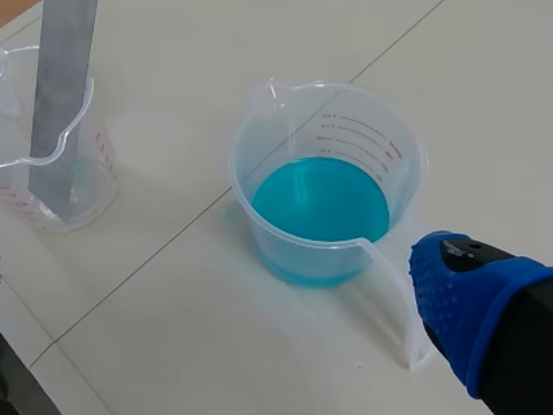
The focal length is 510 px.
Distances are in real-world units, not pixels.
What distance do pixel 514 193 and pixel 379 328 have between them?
0.126 m

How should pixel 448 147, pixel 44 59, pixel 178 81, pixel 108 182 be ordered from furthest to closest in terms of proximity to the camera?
pixel 178 81, pixel 448 147, pixel 108 182, pixel 44 59

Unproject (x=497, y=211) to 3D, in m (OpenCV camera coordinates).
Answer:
(0.137, 0.003, 0.321)

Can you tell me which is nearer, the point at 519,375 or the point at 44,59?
the point at 519,375

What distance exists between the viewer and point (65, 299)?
308 mm

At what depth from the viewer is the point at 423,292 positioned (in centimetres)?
11.0

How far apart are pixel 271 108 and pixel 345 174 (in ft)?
0.218

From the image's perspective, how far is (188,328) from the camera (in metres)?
0.294

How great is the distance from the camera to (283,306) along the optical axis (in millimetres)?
298

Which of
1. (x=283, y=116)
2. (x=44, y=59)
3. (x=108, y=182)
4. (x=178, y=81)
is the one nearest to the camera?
(x=283, y=116)

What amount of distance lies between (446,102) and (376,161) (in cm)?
11.2

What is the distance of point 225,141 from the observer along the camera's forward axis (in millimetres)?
361

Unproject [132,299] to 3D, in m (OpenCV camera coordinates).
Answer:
(-0.088, 0.056, 0.305)

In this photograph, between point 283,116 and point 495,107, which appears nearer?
point 283,116

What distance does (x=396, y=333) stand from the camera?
286mm

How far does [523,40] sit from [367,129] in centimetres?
19.2

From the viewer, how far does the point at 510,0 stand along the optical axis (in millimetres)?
410

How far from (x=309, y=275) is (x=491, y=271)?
191mm

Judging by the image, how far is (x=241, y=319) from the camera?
11.63 inches

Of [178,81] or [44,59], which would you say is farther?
[178,81]

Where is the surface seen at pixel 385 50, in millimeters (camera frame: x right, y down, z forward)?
(82, -118, 393)

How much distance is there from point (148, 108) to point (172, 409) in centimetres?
21.8

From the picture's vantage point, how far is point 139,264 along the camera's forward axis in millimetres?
317
